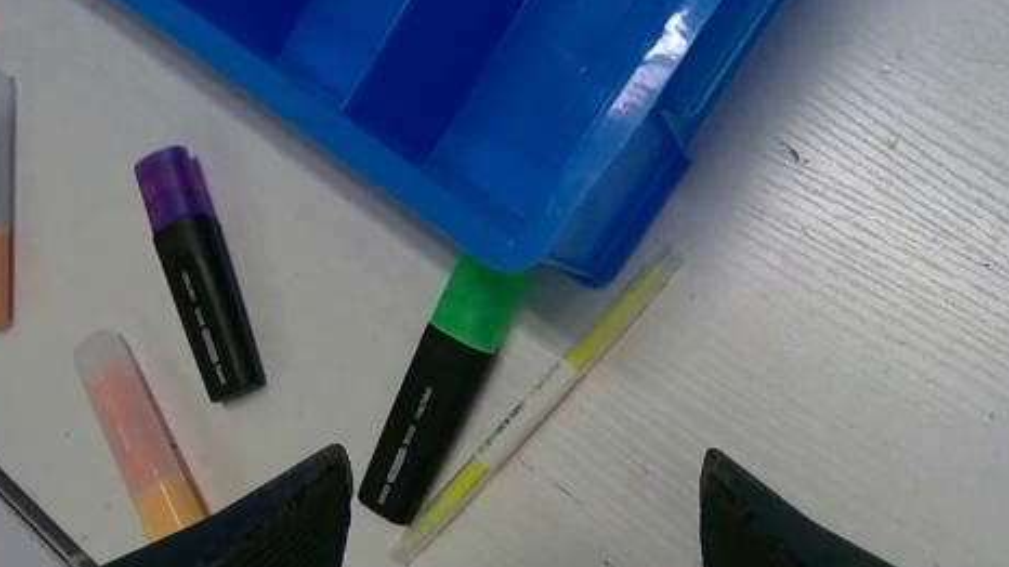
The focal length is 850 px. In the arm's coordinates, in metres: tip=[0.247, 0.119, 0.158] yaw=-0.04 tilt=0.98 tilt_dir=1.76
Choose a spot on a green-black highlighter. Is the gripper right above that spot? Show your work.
Green-black highlighter: at (479, 306)
Spot straight below the gripper: (679, 442)
Gap right in the picture: about -0.067 m
Gap up in the picture: about 0.047 m
Picture right, in the arm's axes = (cos(yaw), sin(yaw)) = (cos(-0.04), sin(-0.04)) = (0.999, -0.040)
Picture up, in the arm's axes = (-sin(yaw), cos(yaw)) = (0.040, 0.999)
Move = gap right * picture right + gap up * picture up = -0.067 * (0.999, -0.040) + 0.047 * (0.040, 0.999) = (-0.065, 0.050) m
New position = tip + move = (0.247, 0.119) + (-0.065, 0.050) = (0.182, 0.169) m
Distance to move = sqrt((-0.065)^2 + 0.050^2) = 0.082 m
Lined up (within 0.02 m)? 0.082 >= 0.02, so no
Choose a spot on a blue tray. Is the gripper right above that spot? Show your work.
Blue tray: at (507, 24)
Spot straight below the gripper: (679, 442)
Gap right in the picture: about -0.059 m
Gap up in the picture: about 0.149 m
Picture right, in the arm's axes = (cos(yaw), sin(yaw)) = (cos(-0.04), sin(-0.04)) = (0.999, -0.040)
Picture up, in the arm's axes = (-sin(yaw), cos(yaw)) = (0.040, 0.999)
Move = gap right * picture right + gap up * picture up = -0.059 * (0.999, -0.040) + 0.149 * (0.040, 0.999) = (-0.053, 0.151) m
New position = tip + move = (0.247, 0.119) + (-0.053, 0.151) = (0.194, 0.270) m
Distance to move = sqrt((-0.053)^2 + 0.151^2) = 0.160 m
Lined up (within 0.02 m)? 0.160 >= 0.02, so no
